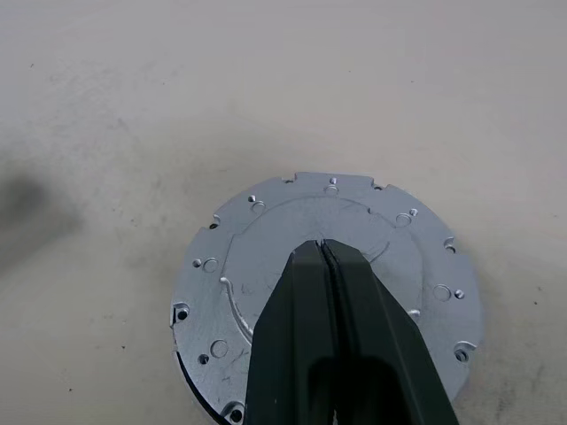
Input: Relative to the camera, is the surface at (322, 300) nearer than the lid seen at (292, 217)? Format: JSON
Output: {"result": true}
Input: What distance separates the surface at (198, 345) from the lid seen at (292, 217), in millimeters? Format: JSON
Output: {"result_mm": 50}
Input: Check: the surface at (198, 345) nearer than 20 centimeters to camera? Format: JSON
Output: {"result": true}
